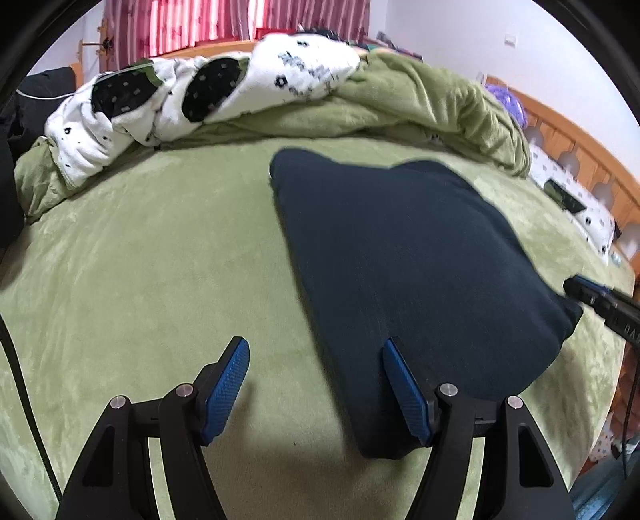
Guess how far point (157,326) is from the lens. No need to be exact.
7 in
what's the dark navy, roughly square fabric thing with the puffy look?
it looks like a dark cushion or pillow lying on the bed.
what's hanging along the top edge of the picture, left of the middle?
pink and red striped curtains
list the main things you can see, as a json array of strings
["dark cushion", "green bed sheet", "folded green and white blanket", "striped curtains", "wooden headboard", "white wall", "black gripper fingers with blue pads"]
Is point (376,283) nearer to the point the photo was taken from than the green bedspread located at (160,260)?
Yes
